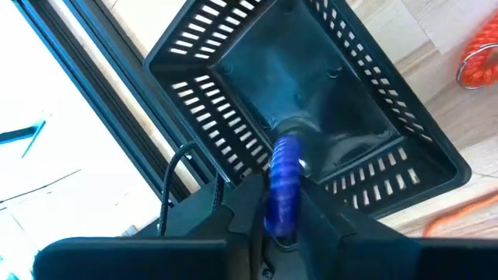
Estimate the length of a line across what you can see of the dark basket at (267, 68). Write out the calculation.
Real span: about 11.5 cm
Edge pixels: (220, 171), (381, 50)
Span in the image = sqrt((381 - 220)^2 + (171 - 50)^2) = 201 px
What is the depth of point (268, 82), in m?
0.189
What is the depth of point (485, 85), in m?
0.139
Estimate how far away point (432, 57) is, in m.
0.147
